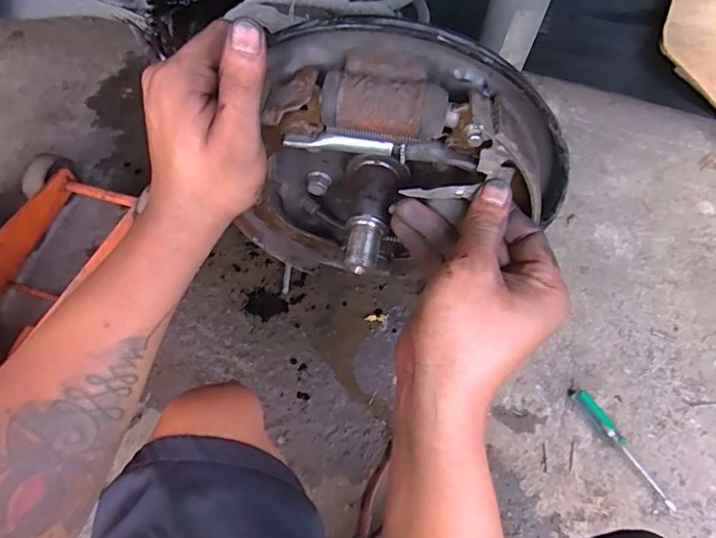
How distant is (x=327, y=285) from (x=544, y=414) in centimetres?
39.1

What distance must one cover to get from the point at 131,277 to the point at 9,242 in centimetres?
72.2

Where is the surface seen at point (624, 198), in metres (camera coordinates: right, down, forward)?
(0.496, -0.132, 0.925)

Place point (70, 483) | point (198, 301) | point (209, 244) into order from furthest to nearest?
point (198, 301)
point (209, 244)
point (70, 483)

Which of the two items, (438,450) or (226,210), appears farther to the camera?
(226,210)

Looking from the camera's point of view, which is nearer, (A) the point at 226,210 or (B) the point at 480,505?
(B) the point at 480,505

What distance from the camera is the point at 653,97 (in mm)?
1020

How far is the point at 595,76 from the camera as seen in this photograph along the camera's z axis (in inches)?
41.07

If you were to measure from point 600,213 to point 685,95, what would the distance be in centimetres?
35.9

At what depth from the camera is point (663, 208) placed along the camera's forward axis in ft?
2.996

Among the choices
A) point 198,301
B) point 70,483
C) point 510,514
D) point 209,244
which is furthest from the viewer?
point 198,301

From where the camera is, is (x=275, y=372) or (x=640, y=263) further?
(x=640, y=263)

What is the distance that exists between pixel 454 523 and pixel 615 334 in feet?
2.237

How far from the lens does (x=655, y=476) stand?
28.20 inches

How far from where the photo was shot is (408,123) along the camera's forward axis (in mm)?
247

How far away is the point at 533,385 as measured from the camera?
0.773 meters

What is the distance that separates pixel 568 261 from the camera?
2.840ft

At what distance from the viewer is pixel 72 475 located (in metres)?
0.243

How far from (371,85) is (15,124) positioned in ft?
3.571

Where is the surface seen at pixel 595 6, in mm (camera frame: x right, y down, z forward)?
(585, -646, 1201)

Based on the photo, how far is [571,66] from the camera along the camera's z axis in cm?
105.3

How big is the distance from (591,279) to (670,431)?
10.04 inches

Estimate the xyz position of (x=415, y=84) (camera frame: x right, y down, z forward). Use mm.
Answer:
(29, -93, 246)
